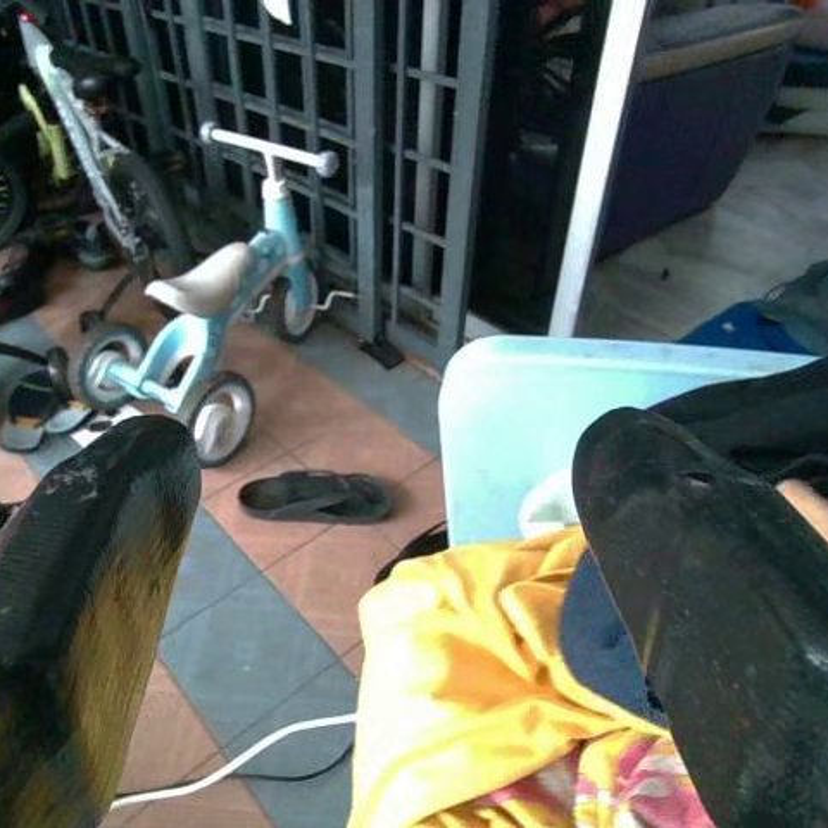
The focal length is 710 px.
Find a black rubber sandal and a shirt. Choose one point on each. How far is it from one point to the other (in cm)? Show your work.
Black rubber sandal: at (313, 497), depth: about 107.4 cm
Shirt: at (482, 692), depth: about 24.5 cm
Gap across the image: about 10.4 cm
Depth gap = 107.4 - 24.5 = 82.9 cm
Distance = sqrt(gap across the image^2 + depth gap^2) = sqrt(10.4^2 + 82.9^2) = 83.5 cm
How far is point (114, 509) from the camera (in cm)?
7.0
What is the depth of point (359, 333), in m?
1.347
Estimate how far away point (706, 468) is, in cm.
7.6
